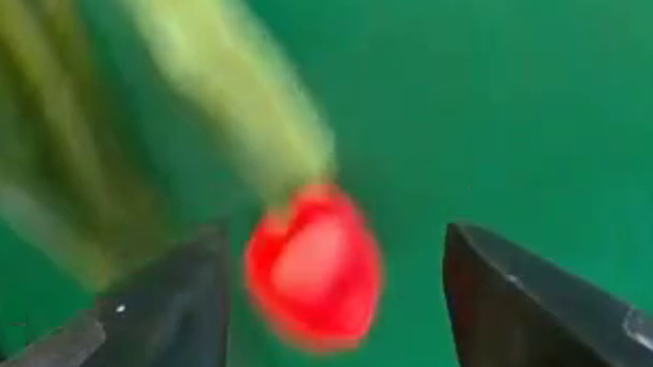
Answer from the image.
What is the depth value of the spot at pixel column 185, row 80? -> 19 cm
Give me the depth of the spot at pixel column 308, row 200. -> 20 cm
Tell me the distance between the spot at pixel column 288, row 228 and the spot at pixel column 157, row 275. -> 11 cm
Which is closer to the camera if you compare the spot at pixel column 651, row 76 and the spot at pixel column 157, row 275? -> the spot at pixel column 157, row 275
In this image, is the spot at pixel column 288, row 228 over 8 cm away from the camera? (yes/no) -> yes
Depth of the spot at pixel column 441, row 80 from the viewer? -> 20 cm
Depth of the spot at pixel column 445, row 149 from the viewer? -> 21 cm
